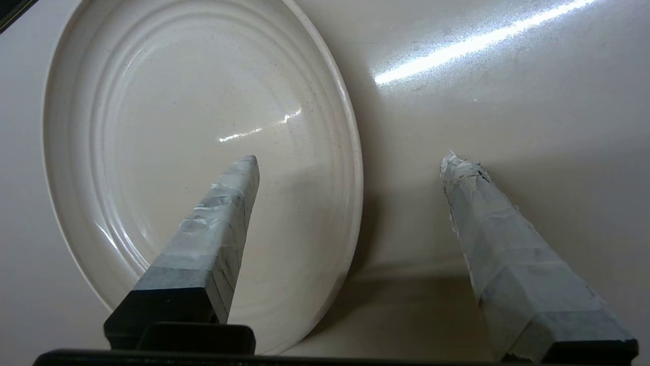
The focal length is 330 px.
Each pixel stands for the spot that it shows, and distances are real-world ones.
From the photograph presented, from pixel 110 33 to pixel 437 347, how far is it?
23.2 centimetres

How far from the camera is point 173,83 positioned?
0.585 ft

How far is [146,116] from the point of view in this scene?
0.625ft

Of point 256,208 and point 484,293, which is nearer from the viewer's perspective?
point 484,293

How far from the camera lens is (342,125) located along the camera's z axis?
142 millimetres

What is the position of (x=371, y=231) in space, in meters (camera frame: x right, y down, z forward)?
(0.021, 0.022, 0.153)

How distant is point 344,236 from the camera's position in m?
0.143

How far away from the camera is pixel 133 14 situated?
0.168m

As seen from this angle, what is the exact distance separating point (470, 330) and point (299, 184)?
0.101 metres

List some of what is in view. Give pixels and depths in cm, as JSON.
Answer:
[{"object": "dish", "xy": [193, 117], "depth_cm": 17.8}]

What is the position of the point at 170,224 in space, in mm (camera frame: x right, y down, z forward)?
(-94, 25, 197)

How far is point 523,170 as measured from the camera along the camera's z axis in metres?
0.125

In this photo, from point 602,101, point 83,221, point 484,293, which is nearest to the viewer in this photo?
point 484,293

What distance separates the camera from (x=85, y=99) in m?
0.193

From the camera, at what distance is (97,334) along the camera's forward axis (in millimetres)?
251

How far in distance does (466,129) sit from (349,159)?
0.160ft

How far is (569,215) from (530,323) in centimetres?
7.8

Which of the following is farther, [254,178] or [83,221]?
[83,221]
